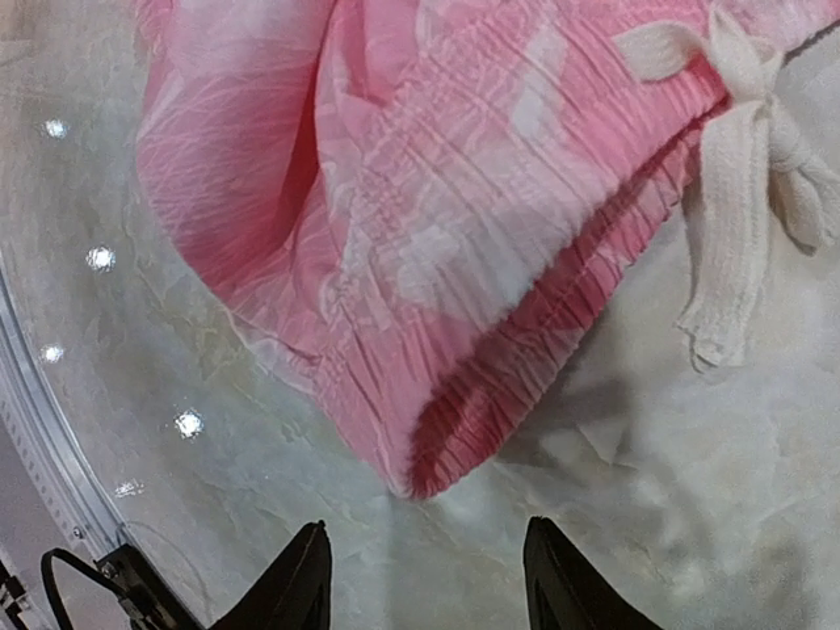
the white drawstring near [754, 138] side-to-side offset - right: 7 cm
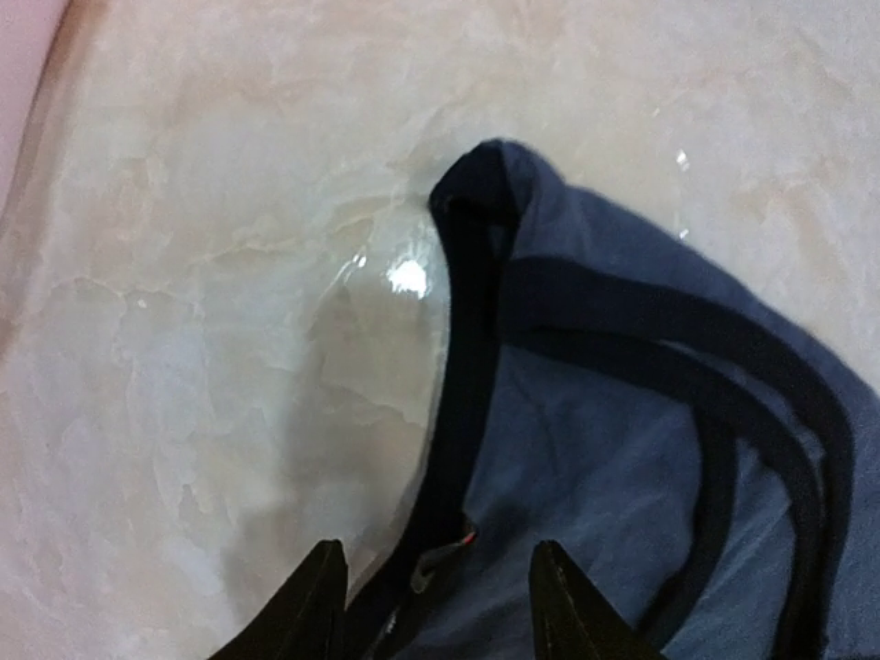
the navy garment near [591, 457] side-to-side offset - right: 5 cm
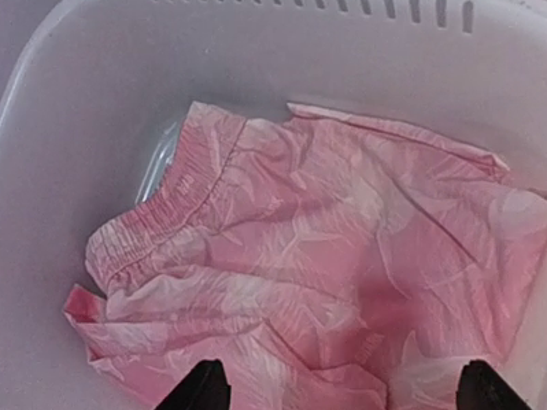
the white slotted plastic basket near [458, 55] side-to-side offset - right: 5 cm
